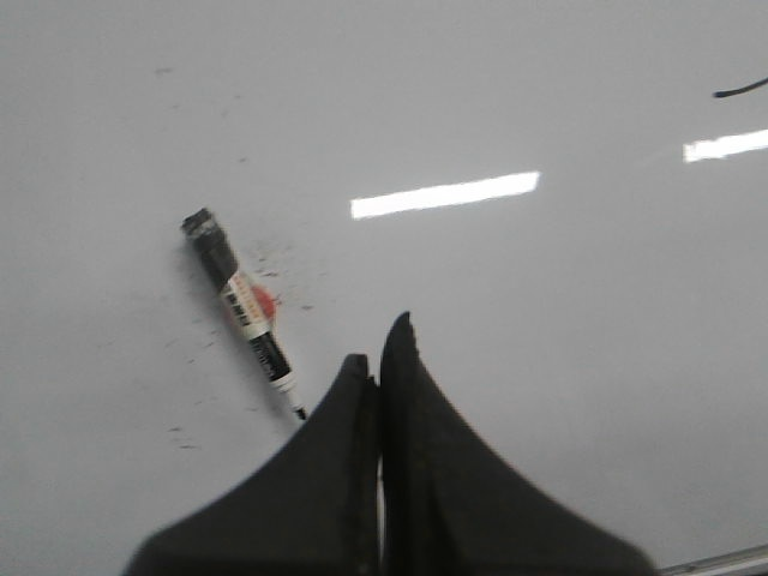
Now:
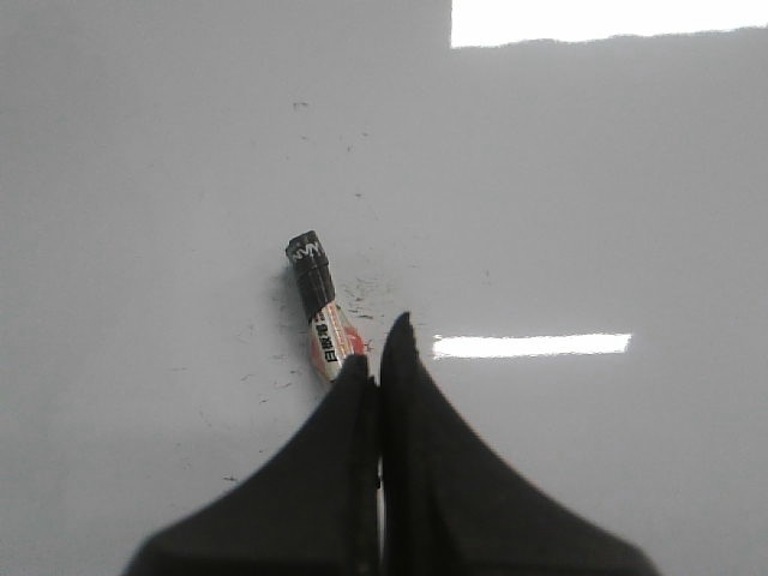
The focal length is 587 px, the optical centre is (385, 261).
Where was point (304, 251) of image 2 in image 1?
[201, 230]
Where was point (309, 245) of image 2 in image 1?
[204, 223]
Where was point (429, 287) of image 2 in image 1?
[323, 238]
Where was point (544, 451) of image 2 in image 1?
[437, 361]
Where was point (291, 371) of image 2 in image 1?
[210, 332]
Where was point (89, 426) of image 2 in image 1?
[33, 410]
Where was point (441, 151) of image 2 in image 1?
[316, 105]
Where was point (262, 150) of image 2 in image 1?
[137, 125]
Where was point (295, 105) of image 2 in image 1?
[161, 72]
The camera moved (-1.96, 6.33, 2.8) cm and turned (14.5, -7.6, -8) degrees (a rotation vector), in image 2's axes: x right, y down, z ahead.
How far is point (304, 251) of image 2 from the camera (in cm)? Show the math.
Match in image 1: (201, 230)
Lens distortion: small
Without the rotation = (201, 230) rotated by (-14.5, 7.6, 8) degrees = (277, 359)
Parallax in y = 359 - 251 = 108 px
Pixels from centre = 359 - 261 = 98 px
Depth = (focal length · move down - pixels from centre · move ahead) / parallax = (587 · 6.33 - 98 · 2.8) / 108 = (3715.71 - 274.4) / 108 = 3441.31 / 108 = 31.9 cm
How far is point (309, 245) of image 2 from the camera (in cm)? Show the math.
Match in image 1: (204, 223)
Lens distortion: small
Without the rotation = (204, 223) rotated by (-14.5, 7.6, 8) degrees = (282, 352)
Parallax in y = 352 - 245 = 107 px
Pixels from centre = 352 - 261 = 91 px
Depth = (focal length · move down - pixels from centre · move ahead) / parallax = (587 · 6.33 - 91 · 2.8) / 107 = (3715.71 - 254.8) / 107 = 3460.91 / 107 = 32.3 cm
